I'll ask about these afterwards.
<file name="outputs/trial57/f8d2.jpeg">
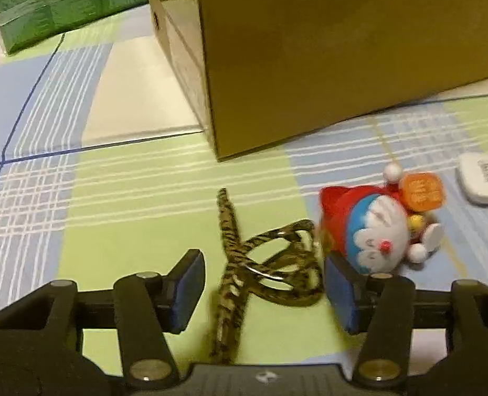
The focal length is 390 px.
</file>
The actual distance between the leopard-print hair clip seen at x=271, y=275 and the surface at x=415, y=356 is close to eight centimetres.
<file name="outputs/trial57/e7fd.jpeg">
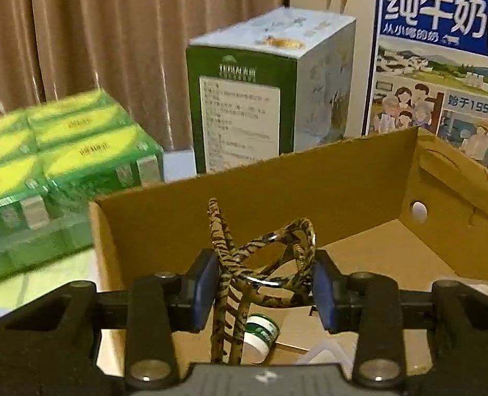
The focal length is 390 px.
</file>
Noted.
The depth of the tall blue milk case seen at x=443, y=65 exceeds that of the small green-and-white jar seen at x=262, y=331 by seventeen centimetres.
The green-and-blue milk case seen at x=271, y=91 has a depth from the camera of thirty-seven centimetres.
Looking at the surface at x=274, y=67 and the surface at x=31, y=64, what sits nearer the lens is the surface at x=274, y=67.
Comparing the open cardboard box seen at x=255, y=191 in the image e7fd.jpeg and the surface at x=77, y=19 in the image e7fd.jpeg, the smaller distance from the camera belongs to the open cardboard box seen at x=255, y=191 in the image e7fd.jpeg.
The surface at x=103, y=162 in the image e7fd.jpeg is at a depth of forty centimetres.
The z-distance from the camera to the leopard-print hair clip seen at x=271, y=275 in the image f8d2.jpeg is nineteen centimetres.
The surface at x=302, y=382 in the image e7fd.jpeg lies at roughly six centimetres from the camera.
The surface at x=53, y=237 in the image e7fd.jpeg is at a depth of thirty-nine centimetres.
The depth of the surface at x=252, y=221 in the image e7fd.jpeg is thirty-six centimetres.
